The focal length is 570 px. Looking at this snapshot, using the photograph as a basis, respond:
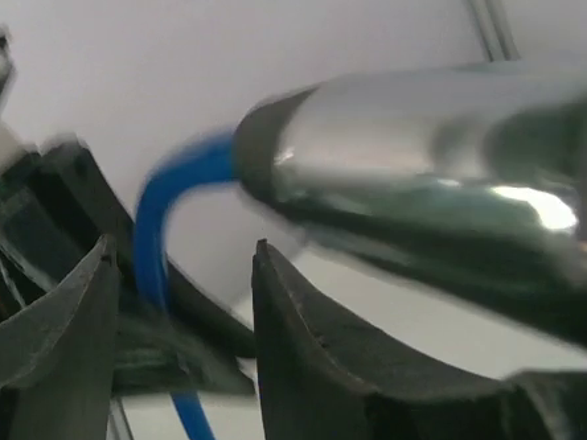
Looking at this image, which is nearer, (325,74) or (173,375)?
(173,375)

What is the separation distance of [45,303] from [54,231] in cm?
12.1

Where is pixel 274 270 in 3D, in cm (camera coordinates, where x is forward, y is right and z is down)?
(11.9, -0.4, 1.0)

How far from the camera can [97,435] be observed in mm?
100

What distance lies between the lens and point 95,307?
3.87 inches

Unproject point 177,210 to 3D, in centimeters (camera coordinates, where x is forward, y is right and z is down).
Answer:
(73.8, -15.3, -1.2)

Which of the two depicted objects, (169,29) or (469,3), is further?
(469,3)

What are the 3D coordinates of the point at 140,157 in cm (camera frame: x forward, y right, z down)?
(68.5, -18.9, -7.7)

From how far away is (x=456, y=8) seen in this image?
814 millimetres

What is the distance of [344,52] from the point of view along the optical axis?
75.9cm

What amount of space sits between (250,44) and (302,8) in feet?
0.259

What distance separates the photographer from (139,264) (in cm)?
21.0

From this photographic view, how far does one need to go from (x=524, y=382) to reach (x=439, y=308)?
0.618m

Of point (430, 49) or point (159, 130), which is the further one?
point (430, 49)

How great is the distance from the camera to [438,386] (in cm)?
6.5

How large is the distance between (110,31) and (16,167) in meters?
0.441

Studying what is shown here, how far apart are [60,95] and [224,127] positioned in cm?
21.0

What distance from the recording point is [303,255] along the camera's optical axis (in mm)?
787

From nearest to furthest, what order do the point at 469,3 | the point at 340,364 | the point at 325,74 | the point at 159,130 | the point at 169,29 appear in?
the point at 340,364 < the point at 169,29 < the point at 159,130 < the point at 325,74 < the point at 469,3

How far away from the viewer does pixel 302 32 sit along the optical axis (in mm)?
718

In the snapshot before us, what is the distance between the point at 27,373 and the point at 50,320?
0.078 feet

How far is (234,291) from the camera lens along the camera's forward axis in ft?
2.736

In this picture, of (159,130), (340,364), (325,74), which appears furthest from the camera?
(325,74)
